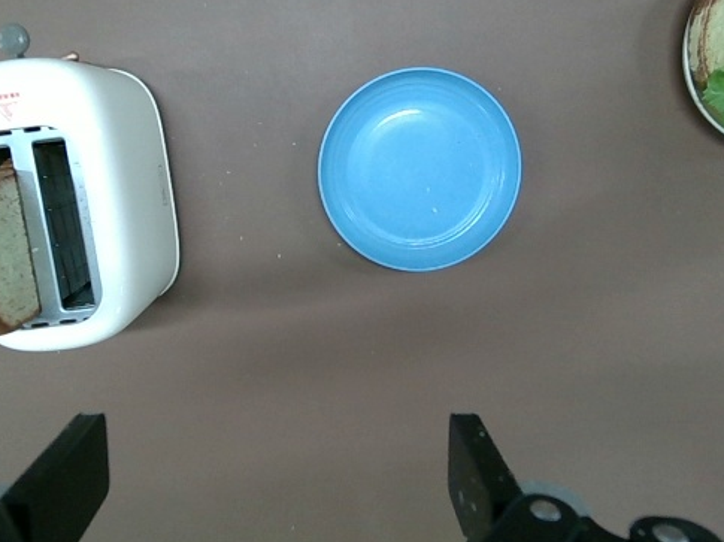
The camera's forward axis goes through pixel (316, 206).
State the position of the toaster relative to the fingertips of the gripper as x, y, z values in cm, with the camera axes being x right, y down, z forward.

(-16.4, -12.1, 25.6)

